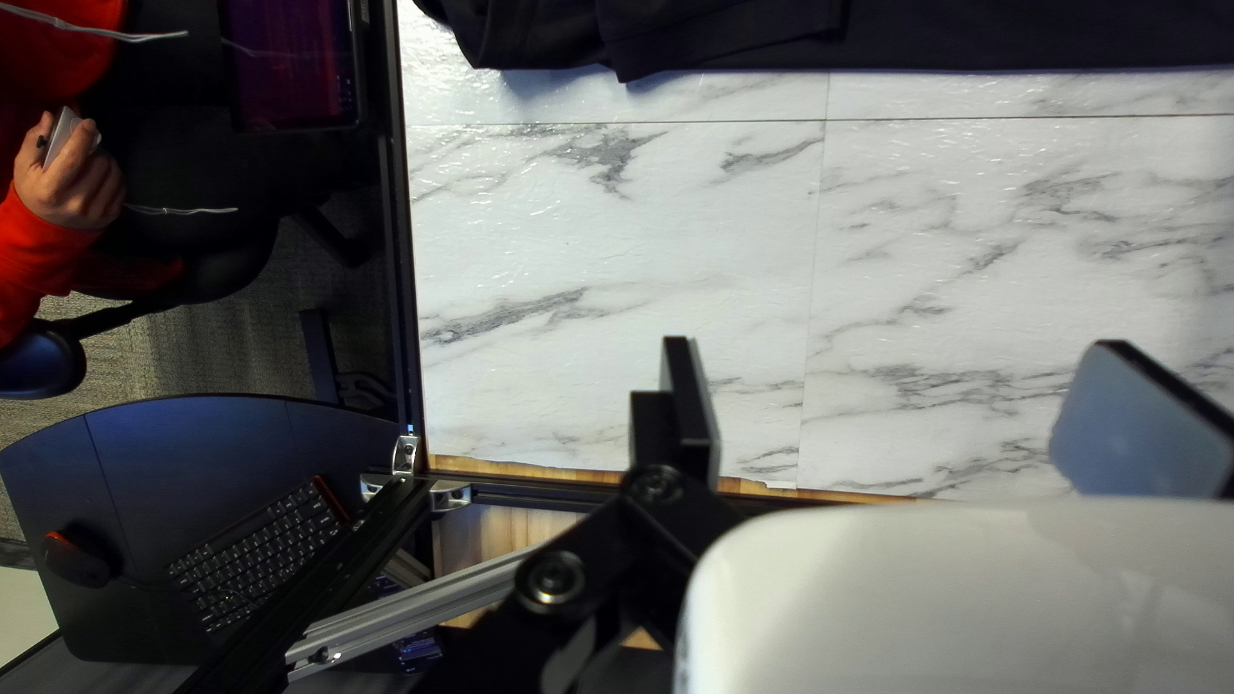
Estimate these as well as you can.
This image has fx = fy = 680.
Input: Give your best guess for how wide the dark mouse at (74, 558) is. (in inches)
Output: about 2.7 in
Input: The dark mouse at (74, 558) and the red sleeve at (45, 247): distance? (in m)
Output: about 0.459 m
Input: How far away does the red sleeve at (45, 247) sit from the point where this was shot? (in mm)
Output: about 720 mm
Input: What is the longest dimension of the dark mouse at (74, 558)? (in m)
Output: about 0.103 m
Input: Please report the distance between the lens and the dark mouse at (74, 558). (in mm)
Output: about 922 mm
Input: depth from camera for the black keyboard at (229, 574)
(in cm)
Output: about 88.3 cm
